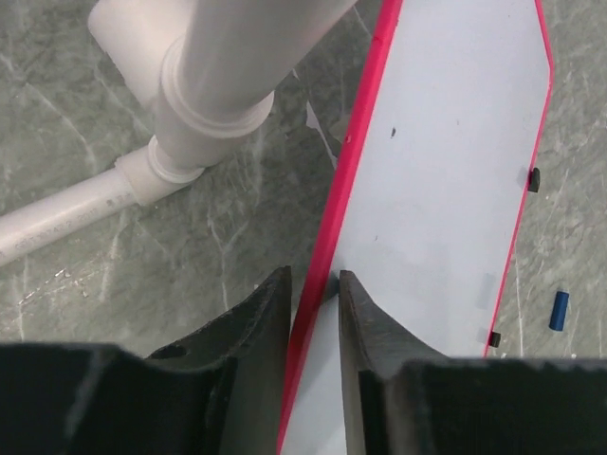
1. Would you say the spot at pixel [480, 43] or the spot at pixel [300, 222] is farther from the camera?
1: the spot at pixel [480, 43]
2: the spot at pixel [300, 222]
2
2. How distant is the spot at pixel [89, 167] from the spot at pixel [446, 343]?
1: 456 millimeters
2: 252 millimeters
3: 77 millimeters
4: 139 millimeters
2
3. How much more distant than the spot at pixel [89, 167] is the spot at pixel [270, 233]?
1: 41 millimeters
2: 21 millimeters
1
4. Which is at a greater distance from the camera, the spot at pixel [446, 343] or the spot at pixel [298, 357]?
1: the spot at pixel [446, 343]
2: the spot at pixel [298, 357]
1
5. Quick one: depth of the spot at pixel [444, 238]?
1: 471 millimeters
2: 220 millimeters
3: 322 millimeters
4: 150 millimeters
2
